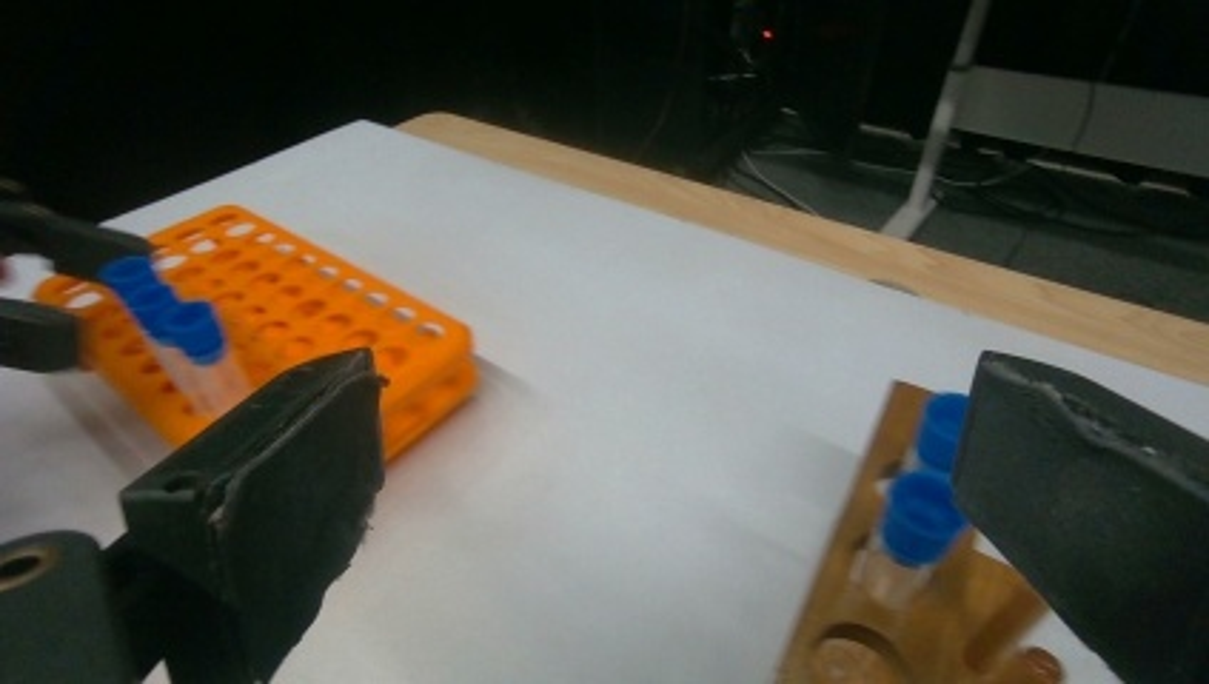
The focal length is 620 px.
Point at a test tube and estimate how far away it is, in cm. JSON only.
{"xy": [922, 525], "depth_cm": 13.1}
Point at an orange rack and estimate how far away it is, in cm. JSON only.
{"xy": [303, 306], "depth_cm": 32.9}
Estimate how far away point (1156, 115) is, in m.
1.291
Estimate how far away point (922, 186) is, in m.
1.581
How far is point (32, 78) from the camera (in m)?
0.844
